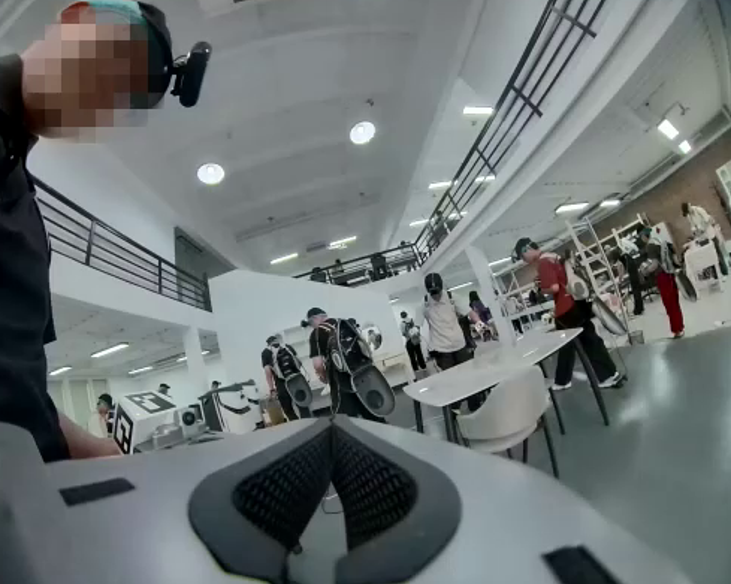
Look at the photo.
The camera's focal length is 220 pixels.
1. Guess how far the surface at (162,247) is from the lens. Report lengths in m.
3.5 m
2. Is it the surface at (248,290) or the surface at (531,245) that's farther from the camera?
The surface at (248,290)
3. The surface at (531,245) and the surface at (383,354): distance (m)?
3.3 m
4. what depth is the surface at (329,299) at
Report lengths in m.
4.7 m
5. Give me the depth of the surface at (507,336). Report lengths in m.
3.9 m
6. Where along the depth axis is the surface at (232,335), counting from the camera (m)?
4.3 m
